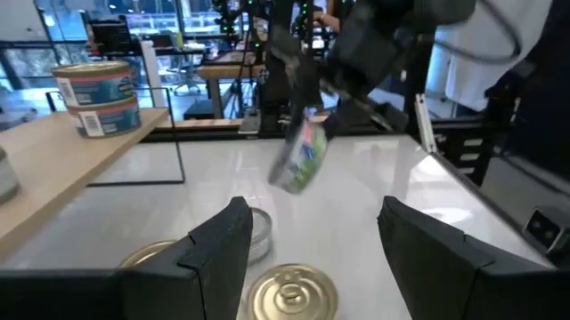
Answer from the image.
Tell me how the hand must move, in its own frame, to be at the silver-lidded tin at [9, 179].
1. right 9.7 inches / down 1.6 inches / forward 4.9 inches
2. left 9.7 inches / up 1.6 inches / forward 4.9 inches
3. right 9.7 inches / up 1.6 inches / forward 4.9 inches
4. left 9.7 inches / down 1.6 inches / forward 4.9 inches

4

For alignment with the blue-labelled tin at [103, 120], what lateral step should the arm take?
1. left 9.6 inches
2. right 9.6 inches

1

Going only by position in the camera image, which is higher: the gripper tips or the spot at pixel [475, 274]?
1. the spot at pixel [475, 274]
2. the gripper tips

2

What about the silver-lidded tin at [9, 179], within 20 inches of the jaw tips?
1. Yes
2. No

1

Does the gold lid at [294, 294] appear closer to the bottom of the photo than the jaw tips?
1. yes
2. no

1

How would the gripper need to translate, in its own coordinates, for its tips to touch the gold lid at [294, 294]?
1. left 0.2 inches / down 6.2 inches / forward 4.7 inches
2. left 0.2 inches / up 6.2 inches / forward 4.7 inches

1

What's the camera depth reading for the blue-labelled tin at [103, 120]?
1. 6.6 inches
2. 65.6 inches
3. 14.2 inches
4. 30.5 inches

3

